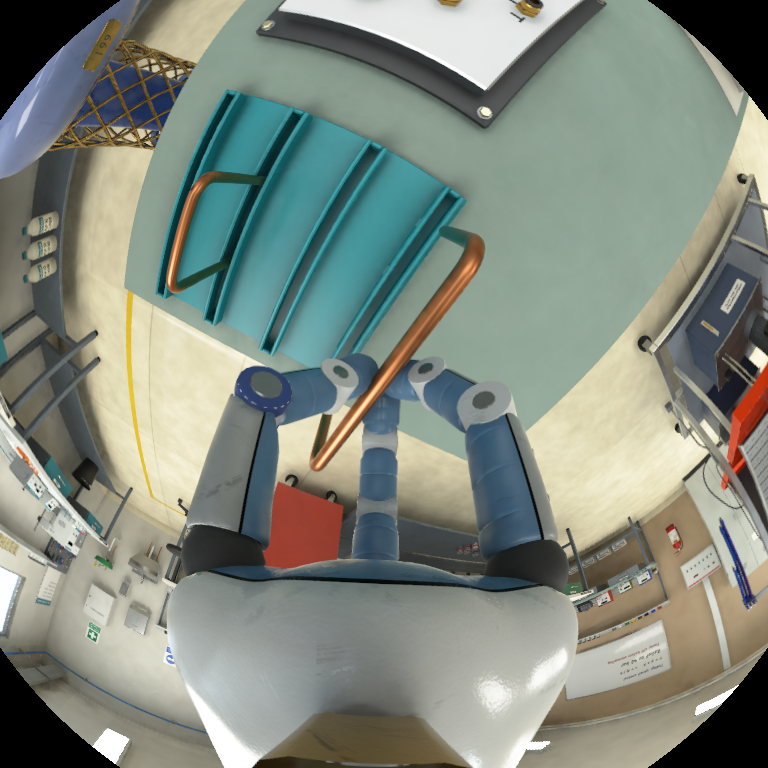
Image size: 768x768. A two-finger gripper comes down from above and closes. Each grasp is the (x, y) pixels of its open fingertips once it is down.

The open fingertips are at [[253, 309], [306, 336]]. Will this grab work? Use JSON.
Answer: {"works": false, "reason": "off_balance"}

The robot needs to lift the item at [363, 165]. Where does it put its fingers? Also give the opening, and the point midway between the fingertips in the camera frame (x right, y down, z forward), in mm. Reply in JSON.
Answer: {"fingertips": [[293, 244], [332, 265]], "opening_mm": 41, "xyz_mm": [-61, -112, 220]}

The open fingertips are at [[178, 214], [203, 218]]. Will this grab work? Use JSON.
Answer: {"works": false, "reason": "finger_hits_object"}

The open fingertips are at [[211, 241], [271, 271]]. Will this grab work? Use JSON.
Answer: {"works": false, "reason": "finger_hits_object"}

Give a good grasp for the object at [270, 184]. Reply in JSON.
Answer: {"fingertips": [[195, 216], [222, 224]]}

